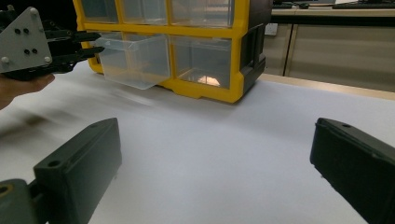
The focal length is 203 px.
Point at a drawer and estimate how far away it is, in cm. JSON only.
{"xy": [135, 60], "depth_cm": 30.8}
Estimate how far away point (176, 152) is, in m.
0.24
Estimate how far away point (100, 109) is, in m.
0.34
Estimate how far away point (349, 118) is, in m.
0.30
